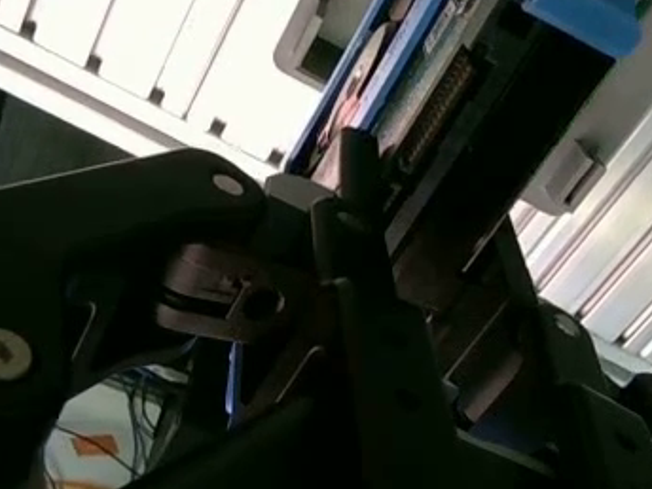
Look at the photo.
Of the surface at x=220, y=321 and the surface at x=338, y=54, the shallower in depth is the surface at x=220, y=321.
Depth comparison of the surface at x=118, y=476 and the surface at x=300, y=285: the farther is the surface at x=118, y=476.
The straight-line distance between the surface at x=213, y=192 and the surface at x=338, y=54 is 32.5 cm.
The surface at x=213, y=192 is at a depth of 11.0 cm.
The range from the camera to the surface at x=179, y=290 is 10.7 cm.
